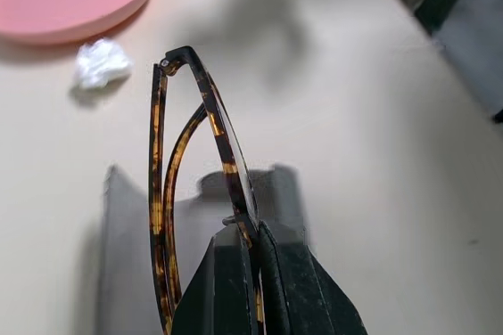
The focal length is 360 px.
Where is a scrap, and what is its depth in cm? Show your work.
Position in the image: (103, 61)
Opposite edges: (75, 74), (125, 53)
Size in the image = √((125 - 75)² + (74 - 53)²) = 54 px
Physical size ≈ 4.4 cm
Distance = focal length · physical size / size in the image = 360 · 4.4 / 54 = 29.3 cm
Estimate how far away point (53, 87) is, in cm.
29.2
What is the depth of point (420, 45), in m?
0.289
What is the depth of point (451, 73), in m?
0.272
